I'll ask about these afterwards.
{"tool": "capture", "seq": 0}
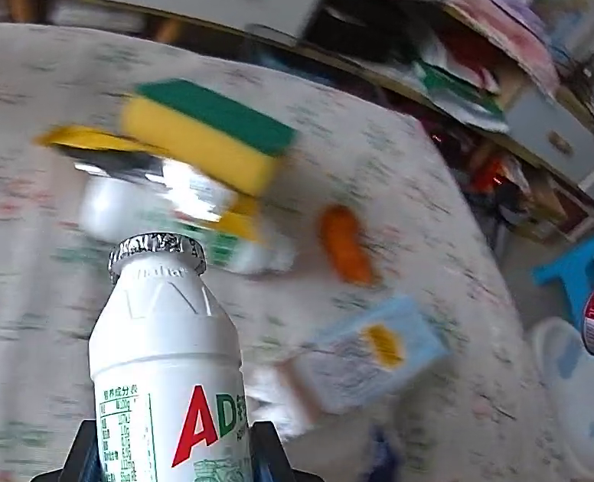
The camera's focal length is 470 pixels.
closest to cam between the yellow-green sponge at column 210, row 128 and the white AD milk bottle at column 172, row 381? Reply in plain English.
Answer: It looks like the white AD milk bottle is nearer.
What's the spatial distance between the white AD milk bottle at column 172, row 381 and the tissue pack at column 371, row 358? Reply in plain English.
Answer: ~173 millimeters
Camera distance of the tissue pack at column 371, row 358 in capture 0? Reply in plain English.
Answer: Approximately 246 millimeters.
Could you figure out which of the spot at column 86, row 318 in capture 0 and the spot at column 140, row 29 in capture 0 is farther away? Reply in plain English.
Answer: Farther: the spot at column 140, row 29 in capture 0
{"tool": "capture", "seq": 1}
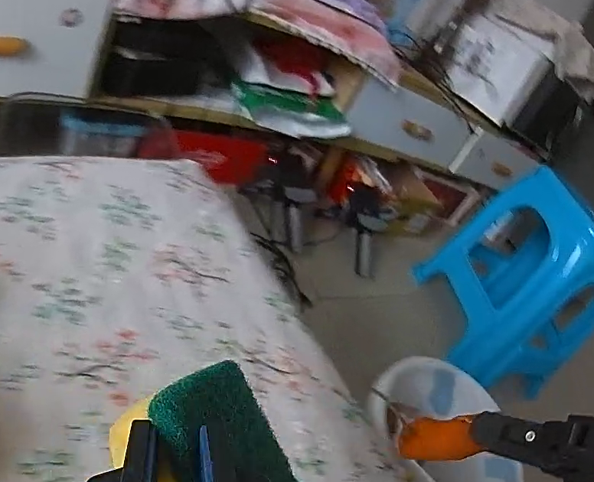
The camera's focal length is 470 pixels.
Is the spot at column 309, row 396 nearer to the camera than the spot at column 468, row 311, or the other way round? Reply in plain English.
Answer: The spot at column 309, row 396 is in front.
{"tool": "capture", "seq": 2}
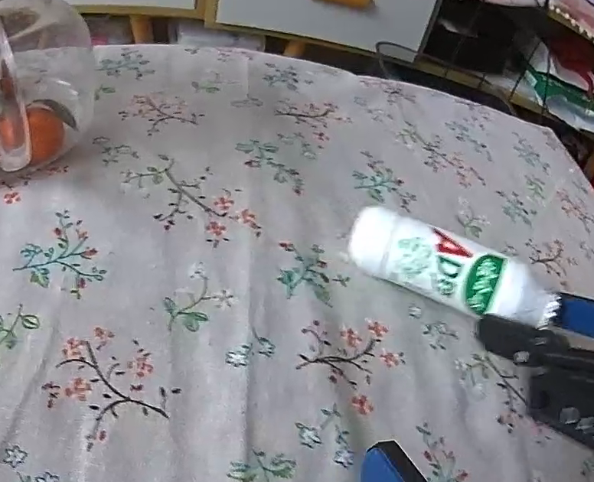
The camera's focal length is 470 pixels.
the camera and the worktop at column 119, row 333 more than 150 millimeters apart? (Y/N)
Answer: Y
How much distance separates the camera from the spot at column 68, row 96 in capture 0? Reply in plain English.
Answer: About 303 millimeters.
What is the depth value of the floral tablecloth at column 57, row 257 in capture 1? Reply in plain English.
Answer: That's 295 millimeters.
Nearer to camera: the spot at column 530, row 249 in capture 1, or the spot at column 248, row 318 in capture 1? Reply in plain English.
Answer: It's the spot at column 248, row 318 in capture 1.
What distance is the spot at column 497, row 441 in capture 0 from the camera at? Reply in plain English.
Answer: It's about 312 millimeters away.
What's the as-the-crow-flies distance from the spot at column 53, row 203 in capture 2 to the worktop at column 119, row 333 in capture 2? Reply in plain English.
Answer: About 94 millimeters, straight-line.
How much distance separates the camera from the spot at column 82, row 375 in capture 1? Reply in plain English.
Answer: 241 millimeters, roughly.
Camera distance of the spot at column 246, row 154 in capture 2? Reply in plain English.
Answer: I'd say 305 millimeters.
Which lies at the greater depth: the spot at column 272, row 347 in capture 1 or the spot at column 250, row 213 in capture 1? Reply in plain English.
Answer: the spot at column 250, row 213 in capture 1
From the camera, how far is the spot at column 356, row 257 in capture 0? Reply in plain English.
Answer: Somewhere near 323 millimeters.
